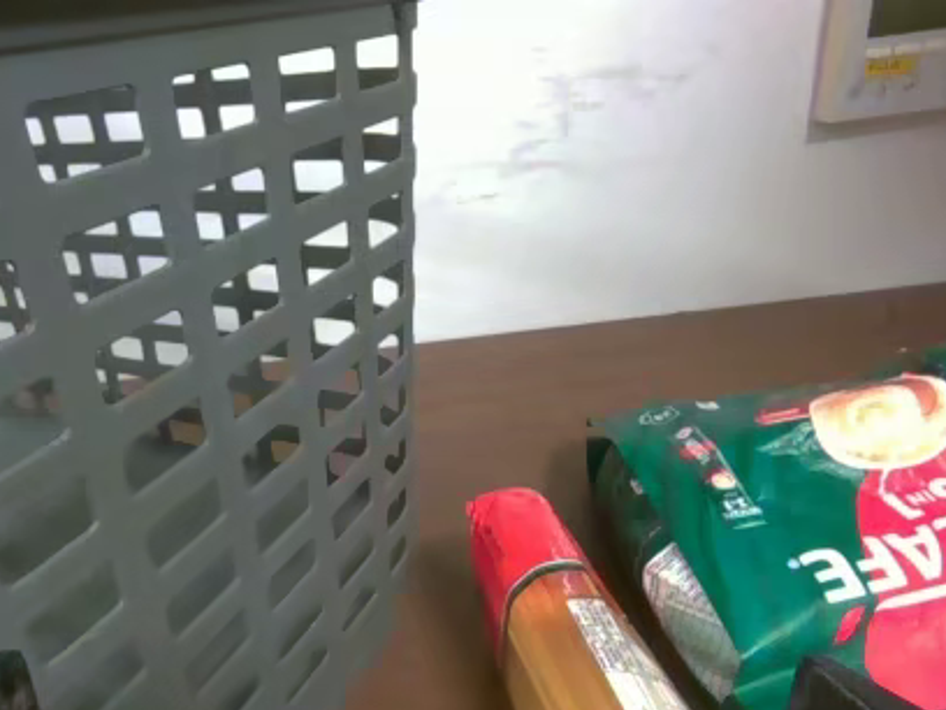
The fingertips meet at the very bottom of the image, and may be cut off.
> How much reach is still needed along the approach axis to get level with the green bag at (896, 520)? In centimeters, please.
About 16.8 cm, forward only.
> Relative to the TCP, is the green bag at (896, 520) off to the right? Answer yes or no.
yes
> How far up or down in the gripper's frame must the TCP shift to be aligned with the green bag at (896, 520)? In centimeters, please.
Shift 8.1 cm down.
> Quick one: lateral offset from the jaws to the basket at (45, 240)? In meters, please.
Approximately 0.063 m to the left.
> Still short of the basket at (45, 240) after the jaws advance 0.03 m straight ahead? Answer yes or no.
yes
